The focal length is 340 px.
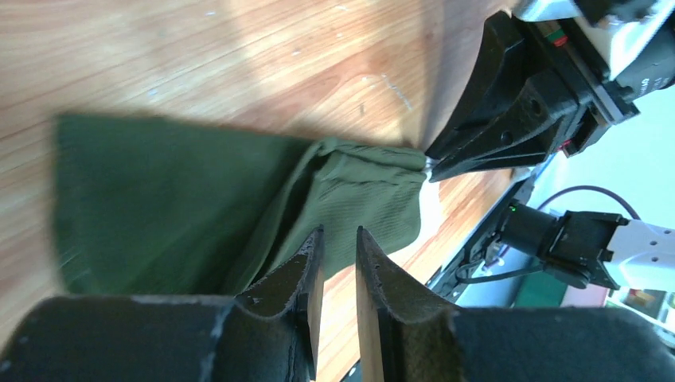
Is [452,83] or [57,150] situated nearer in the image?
[57,150]

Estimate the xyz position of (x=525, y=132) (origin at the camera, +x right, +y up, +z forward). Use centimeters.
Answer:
(9.4, 3.2, 17.7)

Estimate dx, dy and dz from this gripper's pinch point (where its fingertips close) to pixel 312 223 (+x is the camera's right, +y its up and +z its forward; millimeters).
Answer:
(-16, 1, 46)

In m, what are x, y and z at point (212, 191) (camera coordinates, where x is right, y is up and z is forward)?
(-0.056, 0.001, 0.148)

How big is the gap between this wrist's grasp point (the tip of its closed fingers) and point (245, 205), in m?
0.048

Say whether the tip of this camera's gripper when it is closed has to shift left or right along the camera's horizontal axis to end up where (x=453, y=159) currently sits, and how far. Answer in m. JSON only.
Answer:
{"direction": "right", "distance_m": 0.075}

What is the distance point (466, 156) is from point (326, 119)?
97 mm

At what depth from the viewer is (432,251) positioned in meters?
0.363

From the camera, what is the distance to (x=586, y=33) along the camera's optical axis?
5.76 inches

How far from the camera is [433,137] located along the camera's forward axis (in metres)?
0.273

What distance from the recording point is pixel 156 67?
11.6cm

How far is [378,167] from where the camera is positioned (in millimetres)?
215

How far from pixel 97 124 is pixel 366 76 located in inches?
5.17

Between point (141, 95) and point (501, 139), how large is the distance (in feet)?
0.582

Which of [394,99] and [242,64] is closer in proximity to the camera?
[242,64]

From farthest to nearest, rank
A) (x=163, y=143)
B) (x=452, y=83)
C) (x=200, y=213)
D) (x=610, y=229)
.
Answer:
(x=610, y=229) > (x=452, y=83) > (x=200, y=213) > (x=163, y=143)

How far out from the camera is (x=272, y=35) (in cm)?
14.3

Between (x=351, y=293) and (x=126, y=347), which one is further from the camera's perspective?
(x=351, y=293)

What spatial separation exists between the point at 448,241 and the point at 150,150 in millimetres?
330

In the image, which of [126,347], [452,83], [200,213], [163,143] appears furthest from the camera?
[452,83]

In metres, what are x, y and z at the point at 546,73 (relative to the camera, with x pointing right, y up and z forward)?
(0.092, 0.055, 0.155)

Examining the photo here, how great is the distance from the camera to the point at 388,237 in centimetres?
25.3

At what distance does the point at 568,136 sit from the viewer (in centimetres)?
19.4

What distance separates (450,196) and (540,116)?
7.30 inches

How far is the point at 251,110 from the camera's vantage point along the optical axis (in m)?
0.149

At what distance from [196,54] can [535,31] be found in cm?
14.7

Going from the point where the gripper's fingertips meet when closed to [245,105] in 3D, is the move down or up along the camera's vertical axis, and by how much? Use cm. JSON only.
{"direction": "up", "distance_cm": 5.5}
